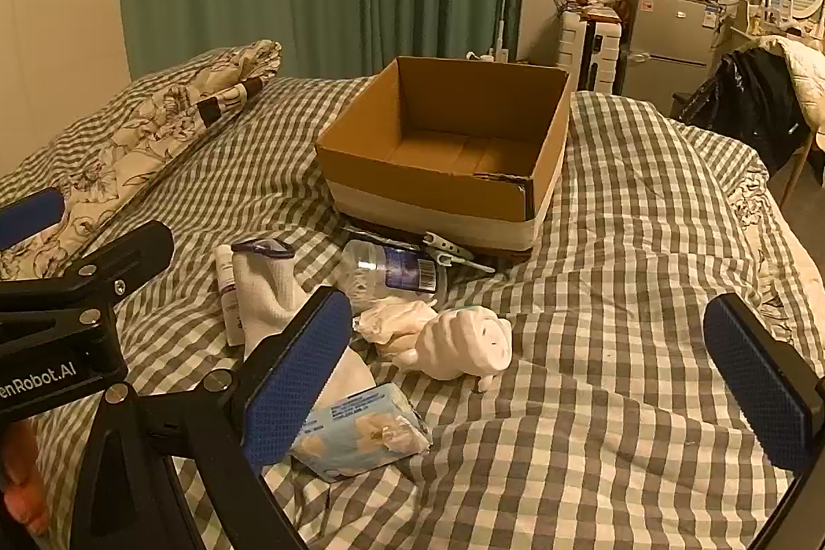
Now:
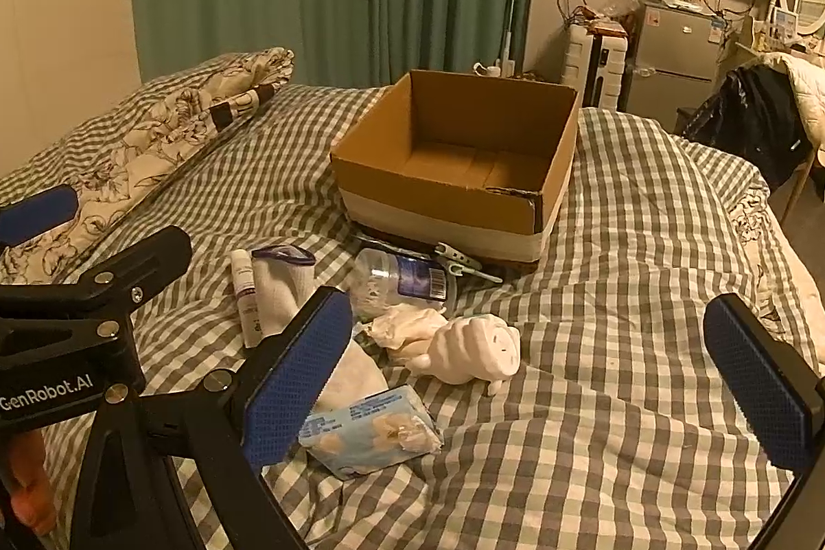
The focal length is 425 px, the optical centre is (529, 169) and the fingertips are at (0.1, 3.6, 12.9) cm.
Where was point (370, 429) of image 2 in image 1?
[353, 430]
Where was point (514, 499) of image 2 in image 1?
[506, 503]
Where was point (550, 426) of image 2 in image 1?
[544, 423]
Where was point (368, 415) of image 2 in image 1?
[351, 415]
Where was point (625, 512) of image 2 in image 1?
[625, 514]
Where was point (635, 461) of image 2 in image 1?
[634, 460]
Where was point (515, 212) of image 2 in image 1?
[505, 199]
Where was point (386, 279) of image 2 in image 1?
[373, 272]
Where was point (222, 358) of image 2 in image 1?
[205, 357]
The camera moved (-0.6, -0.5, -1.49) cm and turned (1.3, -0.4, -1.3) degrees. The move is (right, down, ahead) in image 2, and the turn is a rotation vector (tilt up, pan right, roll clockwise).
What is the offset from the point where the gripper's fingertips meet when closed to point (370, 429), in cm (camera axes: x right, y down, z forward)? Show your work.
Same point in image 1: (353, 430)
Lens distortion: too large to triangulate
Depth ≈ 18.9 cm
Right of the camera ≈ -8.7 cm
Down from the camera ≈ 14.2 cm
Offset = (right, down, depth) - fingertips = (-8.7, 14.2, 18.9) - (0.1, 3.6, 12.9) = (-8.8, 10.6, 6.0) cm
Between the fingers? no
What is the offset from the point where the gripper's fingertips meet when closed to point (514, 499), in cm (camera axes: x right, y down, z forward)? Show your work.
Same point in image 1: (506, 503)
Lens distortion: noticeable, but triangulation still works here
Without the rotation = (506, 503) rotated by (-1.3, 0.4, 1.3) degrees = (501, 518)
Disparity in y = 518 - 499 = 19 px
Pixels from centre = 518 - 169 = 349 px
Depth = (focal length · move down - pixels from centre · move ahead) / disparity = (425 · (-0.5) - 349 · (-1.49)) / 19 = (-212.5 - (-520.01)) / 19 = 307.51 / 19 = 16.2 cm
Right of the camera ≈ -0.7 cm
Down from the camera ≈ 16.2 cm
Offset = (right, down, depth) - fingertips = (-0.7, 16.2, 16.2) - (0.1, 3.6, 12.9) = (-0.8, 12.6, 3.3) cm
Between the fingers? no
